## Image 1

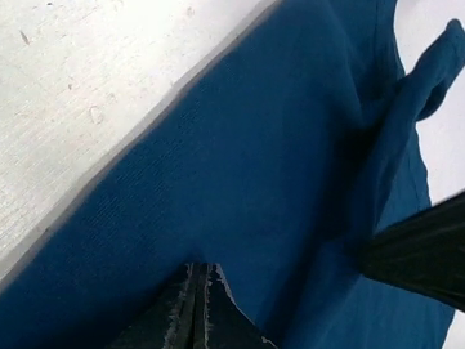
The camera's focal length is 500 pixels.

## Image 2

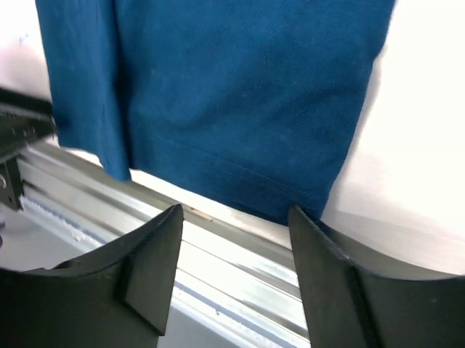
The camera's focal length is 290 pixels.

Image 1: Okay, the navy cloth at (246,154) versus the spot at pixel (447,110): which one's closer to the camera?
the navy cloth at (246,154)

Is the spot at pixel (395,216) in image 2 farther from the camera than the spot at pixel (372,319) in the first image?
no

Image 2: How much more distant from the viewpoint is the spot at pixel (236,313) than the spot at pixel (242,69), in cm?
about 7.6 centimeters

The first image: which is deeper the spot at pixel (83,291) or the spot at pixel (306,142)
the spot at pixel (306,142)

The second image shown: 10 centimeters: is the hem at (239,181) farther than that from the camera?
yes

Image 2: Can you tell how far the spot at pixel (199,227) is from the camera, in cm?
about 19.7 centimeters

